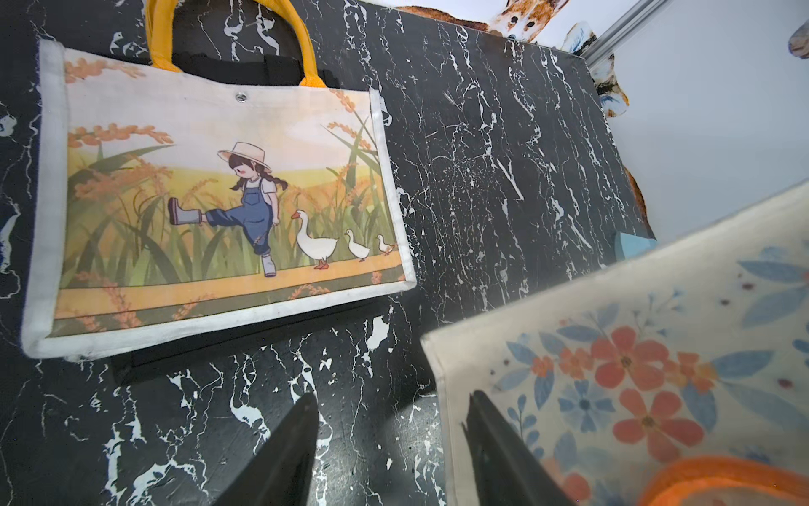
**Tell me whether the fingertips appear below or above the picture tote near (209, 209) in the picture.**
below

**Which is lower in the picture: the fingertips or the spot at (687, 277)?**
the fingertips

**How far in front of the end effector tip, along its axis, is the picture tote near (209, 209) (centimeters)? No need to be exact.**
21

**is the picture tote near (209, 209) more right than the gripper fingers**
no

